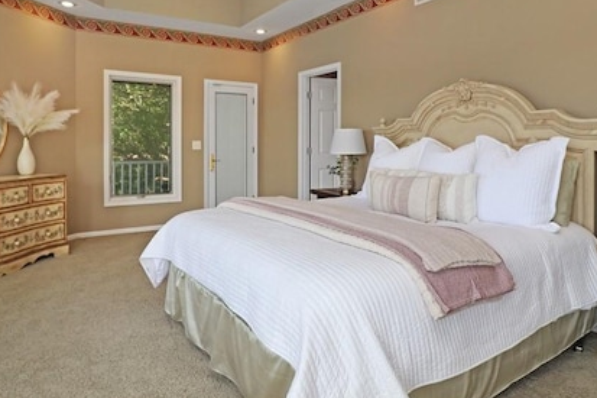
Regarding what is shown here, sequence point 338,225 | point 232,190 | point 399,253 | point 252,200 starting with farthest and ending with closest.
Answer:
point 232,190 → point 252,200 → point 338,225 → point 399,253

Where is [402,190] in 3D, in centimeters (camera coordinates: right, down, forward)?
(70, -7, 291)

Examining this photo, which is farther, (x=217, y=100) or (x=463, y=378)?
(x=217, y=100)

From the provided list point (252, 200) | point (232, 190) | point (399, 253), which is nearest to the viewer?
point (399, 253)

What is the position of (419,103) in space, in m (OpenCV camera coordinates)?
(1.09, -0.86, 3.78)

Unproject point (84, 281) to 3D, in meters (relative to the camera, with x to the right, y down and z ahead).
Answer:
(-1.84, 0.69, 3.93)

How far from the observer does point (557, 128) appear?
278cm

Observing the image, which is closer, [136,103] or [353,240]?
[353,240]

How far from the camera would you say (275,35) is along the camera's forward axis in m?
5.90

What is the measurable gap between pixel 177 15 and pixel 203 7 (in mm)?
341

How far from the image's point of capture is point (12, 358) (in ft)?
8.54

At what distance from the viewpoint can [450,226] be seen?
245cm

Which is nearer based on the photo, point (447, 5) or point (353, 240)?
point (353, 240)

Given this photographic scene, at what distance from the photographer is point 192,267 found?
8.51 ft

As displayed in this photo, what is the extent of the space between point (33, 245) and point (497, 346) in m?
4.27

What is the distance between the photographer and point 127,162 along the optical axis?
19.2ft

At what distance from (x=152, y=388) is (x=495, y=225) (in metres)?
2.05

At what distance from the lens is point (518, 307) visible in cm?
205

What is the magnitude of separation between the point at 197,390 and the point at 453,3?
334 cm

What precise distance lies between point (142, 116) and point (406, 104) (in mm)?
3604

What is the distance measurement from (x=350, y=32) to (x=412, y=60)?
1.01 m

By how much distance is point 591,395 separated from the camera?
213cm

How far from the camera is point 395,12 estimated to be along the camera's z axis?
4006 mm
